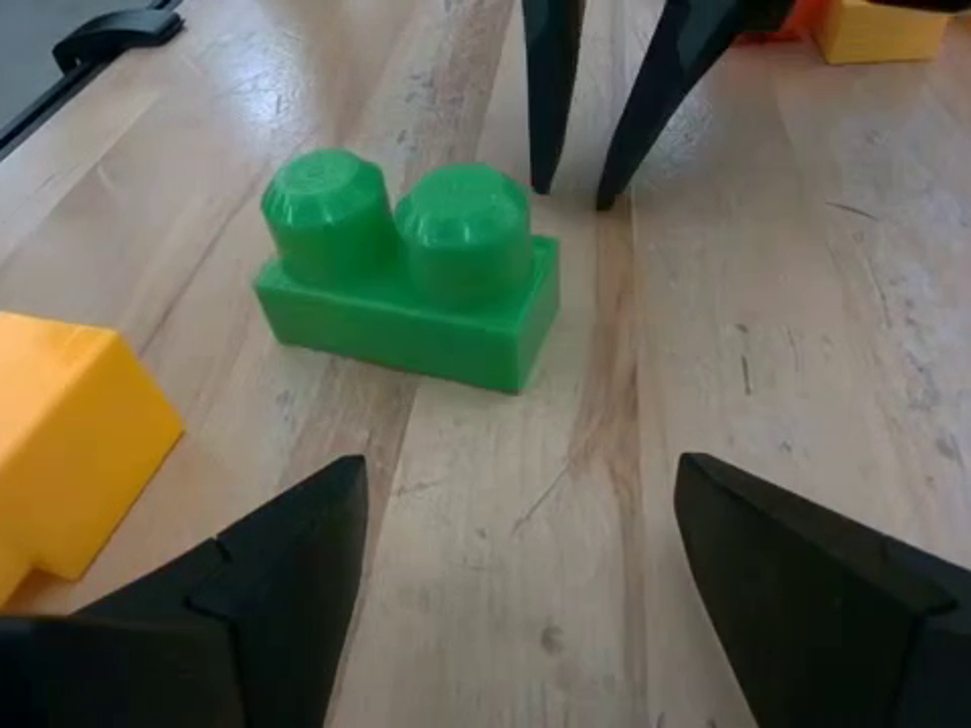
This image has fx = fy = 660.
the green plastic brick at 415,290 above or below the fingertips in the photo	Above
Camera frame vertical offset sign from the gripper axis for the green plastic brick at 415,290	Up
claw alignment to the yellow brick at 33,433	82 millimeters left, 7 millimeters up
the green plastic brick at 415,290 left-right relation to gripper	Left
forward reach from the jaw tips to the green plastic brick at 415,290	38 millimeters
